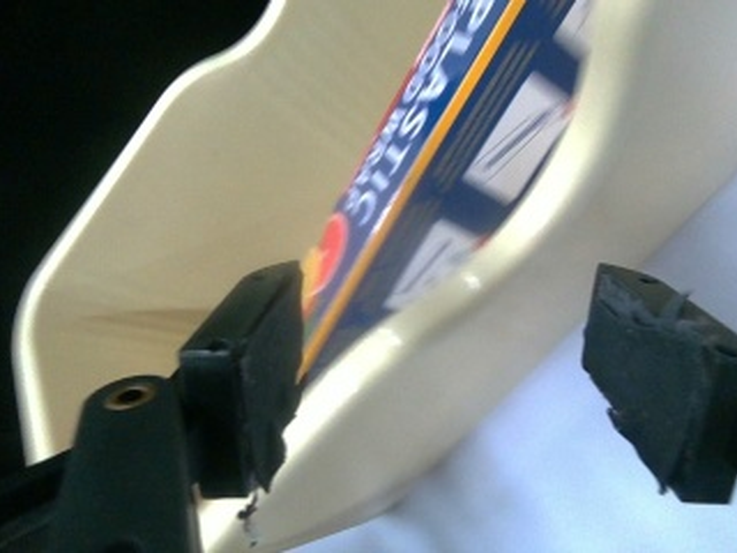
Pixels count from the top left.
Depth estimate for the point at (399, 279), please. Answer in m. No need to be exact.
0.18m
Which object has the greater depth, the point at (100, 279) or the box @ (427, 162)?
the point at (100, 279)
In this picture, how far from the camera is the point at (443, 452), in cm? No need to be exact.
26cm
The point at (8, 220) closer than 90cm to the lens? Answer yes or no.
yes
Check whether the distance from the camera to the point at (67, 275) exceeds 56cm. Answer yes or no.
no
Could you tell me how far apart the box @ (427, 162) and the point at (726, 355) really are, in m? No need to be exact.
0.11m
